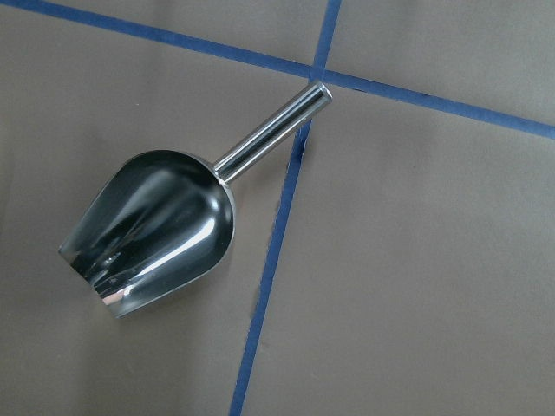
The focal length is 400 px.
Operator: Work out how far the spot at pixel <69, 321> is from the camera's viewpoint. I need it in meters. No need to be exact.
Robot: Around 0.33 metres.
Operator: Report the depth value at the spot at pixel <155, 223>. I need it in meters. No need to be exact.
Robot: Around 0.30 metres.
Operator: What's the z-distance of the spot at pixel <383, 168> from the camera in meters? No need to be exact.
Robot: Around 0.32 metres.
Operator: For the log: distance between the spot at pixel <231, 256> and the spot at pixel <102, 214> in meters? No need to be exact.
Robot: Around 0.10 metres.
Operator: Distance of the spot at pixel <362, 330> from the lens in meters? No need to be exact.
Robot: Around 0.33 metres.
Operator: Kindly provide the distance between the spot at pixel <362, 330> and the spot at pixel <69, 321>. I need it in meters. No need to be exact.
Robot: Around 0.24 metres.
